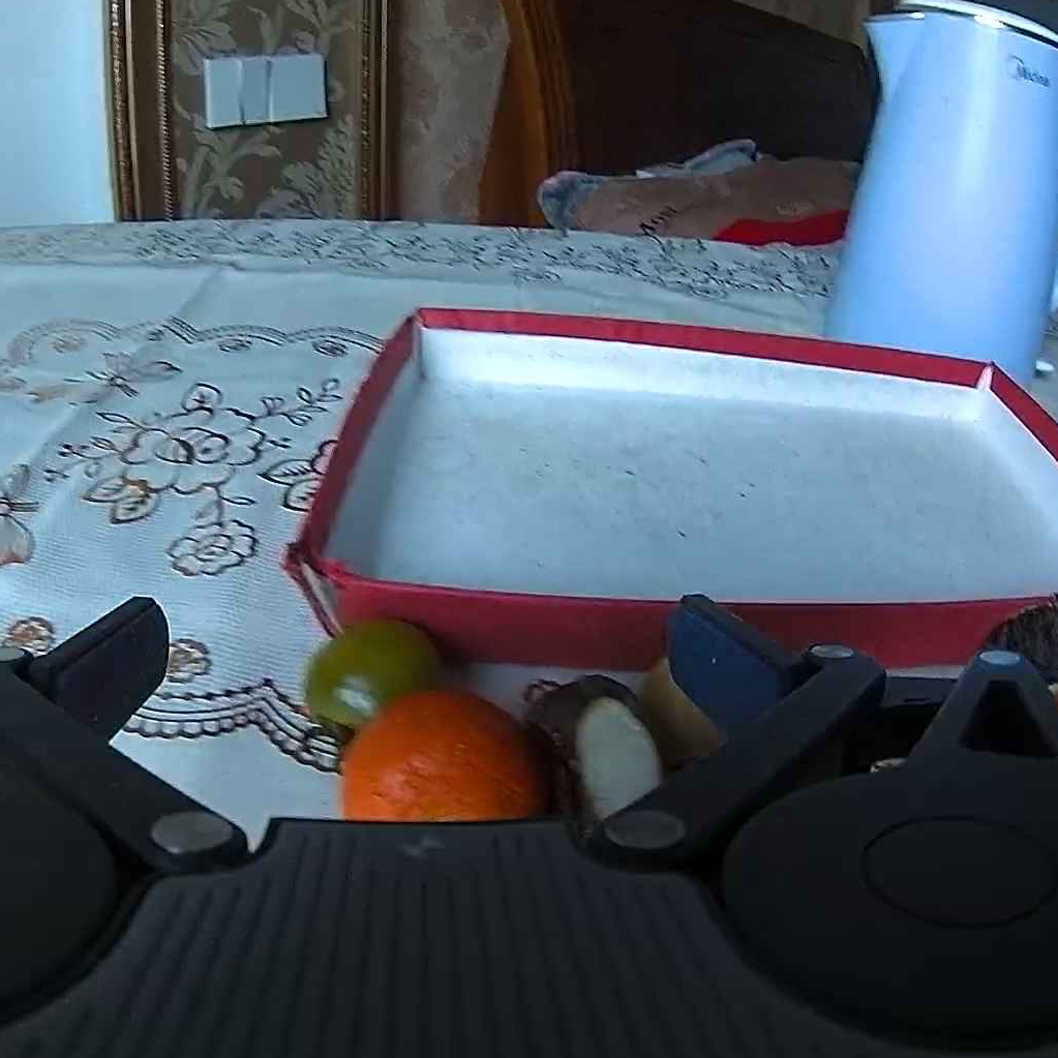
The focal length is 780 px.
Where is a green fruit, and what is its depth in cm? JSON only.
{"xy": [370, 666], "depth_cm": 17.8}
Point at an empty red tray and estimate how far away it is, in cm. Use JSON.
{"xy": [531, 618], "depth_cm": 19.5}
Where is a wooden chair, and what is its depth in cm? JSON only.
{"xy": [636, 71], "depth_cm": 131.0}
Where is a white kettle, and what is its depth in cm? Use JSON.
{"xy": [965, 197], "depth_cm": 34.3}
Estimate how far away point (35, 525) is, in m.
0.26
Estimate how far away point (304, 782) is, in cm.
17.8
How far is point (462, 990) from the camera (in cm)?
4.3
